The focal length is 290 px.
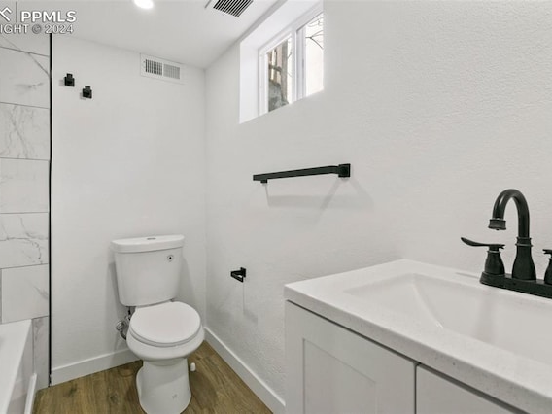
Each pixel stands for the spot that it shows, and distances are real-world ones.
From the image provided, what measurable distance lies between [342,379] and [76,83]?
220cm

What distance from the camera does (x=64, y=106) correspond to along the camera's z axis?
1.78 m

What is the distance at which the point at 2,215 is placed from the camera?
1602mm

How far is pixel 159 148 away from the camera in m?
2.13

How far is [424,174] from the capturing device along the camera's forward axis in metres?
0.94

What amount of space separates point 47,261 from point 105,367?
0.81 metres

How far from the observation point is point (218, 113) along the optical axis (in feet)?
7.02

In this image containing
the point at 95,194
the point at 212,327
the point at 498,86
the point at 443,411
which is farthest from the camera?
the point at 212,327

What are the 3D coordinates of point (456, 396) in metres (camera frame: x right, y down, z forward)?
(0.24, 0.25, 0.40)

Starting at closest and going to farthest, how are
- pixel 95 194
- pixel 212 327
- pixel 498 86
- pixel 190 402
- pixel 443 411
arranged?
pixel 443 411
pixel 498 86
pixel 190 402
pixel 95 194
pixel 212 327

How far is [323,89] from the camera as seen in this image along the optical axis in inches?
50.5

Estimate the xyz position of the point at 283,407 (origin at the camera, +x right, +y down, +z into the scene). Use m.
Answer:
(0.03, 1.01, 1.47)

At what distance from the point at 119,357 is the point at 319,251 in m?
1.65

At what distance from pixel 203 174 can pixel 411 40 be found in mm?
1719

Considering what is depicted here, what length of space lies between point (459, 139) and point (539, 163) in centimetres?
19

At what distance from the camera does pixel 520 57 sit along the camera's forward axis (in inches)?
29.2

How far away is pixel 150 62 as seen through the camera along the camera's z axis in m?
2.07

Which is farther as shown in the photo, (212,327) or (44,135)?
(212,327)

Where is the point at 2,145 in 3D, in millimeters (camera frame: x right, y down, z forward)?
(-1550, -349, 1593)

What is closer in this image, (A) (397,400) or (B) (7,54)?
(A) (397,400)

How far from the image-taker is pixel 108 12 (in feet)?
5.18

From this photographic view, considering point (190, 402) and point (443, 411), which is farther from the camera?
point (190, 402)

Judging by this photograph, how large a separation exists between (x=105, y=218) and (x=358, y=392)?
1927 mm
